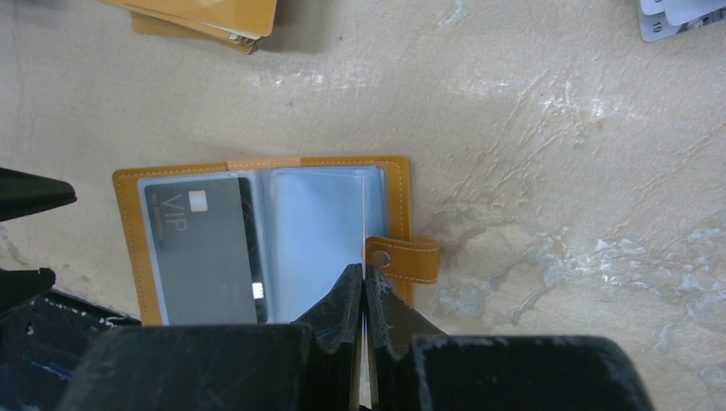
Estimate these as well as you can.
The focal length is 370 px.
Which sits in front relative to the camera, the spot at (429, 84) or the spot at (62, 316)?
The spot at (429, 84)
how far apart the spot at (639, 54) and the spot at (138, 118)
0.265 m
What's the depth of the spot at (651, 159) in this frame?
0.156 m
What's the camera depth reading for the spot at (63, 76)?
0.238 m
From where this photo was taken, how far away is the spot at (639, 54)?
0.149 m
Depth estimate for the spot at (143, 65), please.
0.218 m
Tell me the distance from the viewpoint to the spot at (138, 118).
0.228 m
